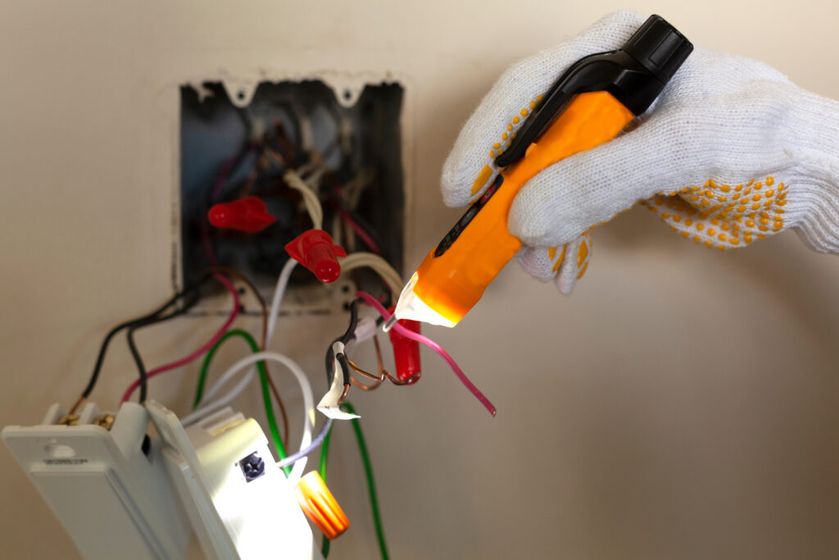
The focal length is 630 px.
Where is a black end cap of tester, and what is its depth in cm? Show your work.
Pixel: (659, 47)
Edge pixels: (637, 30), (680, 66)
Span in the image = √((680 - 637)² + (66 - 30)²) = 56 px
True span ≈ 1.9 cm
Depth = focal length · true span / span in the image = 630 · 1.9 / 56 = 21.4 cm
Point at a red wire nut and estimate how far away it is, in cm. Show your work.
Pixel: (405, 349)
Edge pixels: (394, 307), (408, 379)
Span in the image = √((408 - 394)² + (379 - 307)²) = 73 px
True span ≈ 2.9 cm
Depth = focal length · true span / span in the image = 630 · 2.9 / 73 = 25.0 cm
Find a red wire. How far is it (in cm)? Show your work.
Pixel: (433, 347)
Edge pixels: (357, 291), (493, 406)
Span in the image = √((493 - 357)² + (406 - 291)²) = 178 px
True span ≈ 6.7 cm
Depth = focal length · true span / span in the image = 630 · 6.7 / 178 = 23.7 cm
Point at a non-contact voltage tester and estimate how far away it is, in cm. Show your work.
Pixel: (533, 151)
Edge pixels: (387, 327), (667, 23)
Span in the image = √((667 - 387)² + (327 - 23)²) = 413 px
True span ≈ 14.6 cm
Depth = focal length · true span / span in the image = 630 · 14.6 / 413 = 22.3 cm
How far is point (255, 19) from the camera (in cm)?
31.1
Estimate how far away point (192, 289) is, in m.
0.318
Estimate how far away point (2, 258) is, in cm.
31.5
